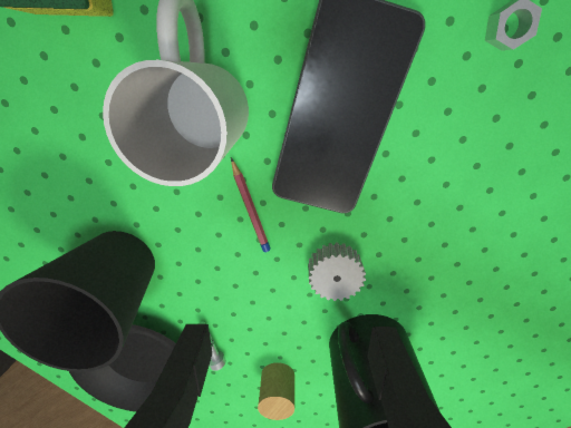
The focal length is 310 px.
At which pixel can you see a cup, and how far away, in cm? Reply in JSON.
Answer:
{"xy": [71, 315], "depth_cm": 27.0}

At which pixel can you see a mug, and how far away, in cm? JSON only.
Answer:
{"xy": [174, 107], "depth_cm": 23.7}

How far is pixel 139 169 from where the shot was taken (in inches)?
6.83

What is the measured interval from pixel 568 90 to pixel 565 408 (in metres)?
0.392

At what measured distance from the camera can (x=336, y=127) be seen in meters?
0.236

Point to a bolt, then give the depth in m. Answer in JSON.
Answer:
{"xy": [216, 356], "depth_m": 0.341}

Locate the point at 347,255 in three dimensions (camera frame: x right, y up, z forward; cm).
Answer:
(5.5, -3.7, 27.0)

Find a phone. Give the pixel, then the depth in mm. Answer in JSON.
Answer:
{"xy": [345, 99], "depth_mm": 228}

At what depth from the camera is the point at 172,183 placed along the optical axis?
0.176 metres

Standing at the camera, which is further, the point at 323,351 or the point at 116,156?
the point at 323,351

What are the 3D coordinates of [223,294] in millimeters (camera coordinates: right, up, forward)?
(-64, -84, 320)

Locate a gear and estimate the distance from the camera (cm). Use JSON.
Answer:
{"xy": [336, 272], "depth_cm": 27.8}

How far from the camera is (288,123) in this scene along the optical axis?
23.7 cm

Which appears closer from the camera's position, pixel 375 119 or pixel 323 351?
pixel 375 119

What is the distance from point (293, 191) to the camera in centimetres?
26.0

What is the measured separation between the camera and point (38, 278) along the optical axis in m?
0.203

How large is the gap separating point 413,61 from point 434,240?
0.156 metres

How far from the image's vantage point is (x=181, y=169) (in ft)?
0.640

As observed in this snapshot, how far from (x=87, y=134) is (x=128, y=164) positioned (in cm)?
11.6

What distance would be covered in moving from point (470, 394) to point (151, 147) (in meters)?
0.445

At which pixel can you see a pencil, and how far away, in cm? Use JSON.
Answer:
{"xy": [250, 207], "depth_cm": 26.8}

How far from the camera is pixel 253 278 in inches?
12.19

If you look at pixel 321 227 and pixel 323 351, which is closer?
pixel 321 227
